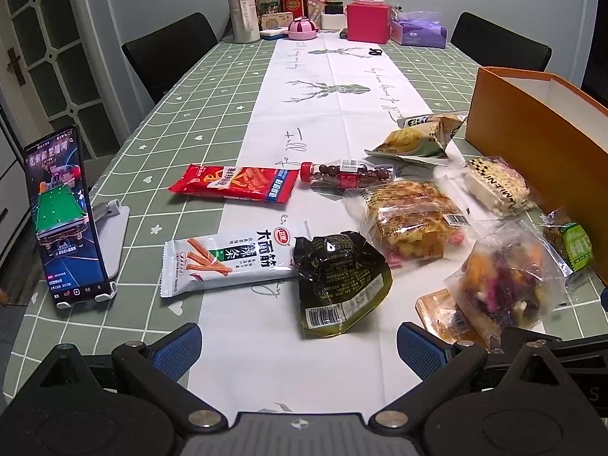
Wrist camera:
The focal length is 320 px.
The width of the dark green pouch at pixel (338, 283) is 6.8 cm.
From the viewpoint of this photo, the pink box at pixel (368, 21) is 71.5 cm away.
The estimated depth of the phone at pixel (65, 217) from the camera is 23.1 cm.
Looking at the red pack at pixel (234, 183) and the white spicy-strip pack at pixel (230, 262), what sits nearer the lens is the white spicy-strip pack.
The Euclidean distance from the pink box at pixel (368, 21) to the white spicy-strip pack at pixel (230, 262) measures 83.6 cm.
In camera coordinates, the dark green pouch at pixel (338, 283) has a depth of 24.3 cm.
